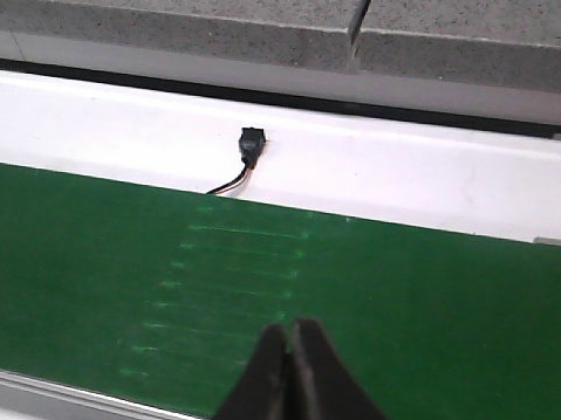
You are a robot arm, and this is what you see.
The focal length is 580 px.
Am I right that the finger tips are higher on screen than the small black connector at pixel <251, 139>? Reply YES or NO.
NO
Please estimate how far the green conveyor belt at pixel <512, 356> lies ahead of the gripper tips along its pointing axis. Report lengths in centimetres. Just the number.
16.0
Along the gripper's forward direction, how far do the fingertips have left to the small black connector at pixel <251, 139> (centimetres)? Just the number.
39.6
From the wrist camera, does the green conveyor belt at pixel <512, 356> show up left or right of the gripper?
right
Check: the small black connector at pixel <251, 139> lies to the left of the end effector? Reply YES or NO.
YES
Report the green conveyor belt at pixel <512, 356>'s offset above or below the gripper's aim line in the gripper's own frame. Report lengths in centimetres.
down by 10.6
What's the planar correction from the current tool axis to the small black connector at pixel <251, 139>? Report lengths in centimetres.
left by 3.6, then down by 4.7
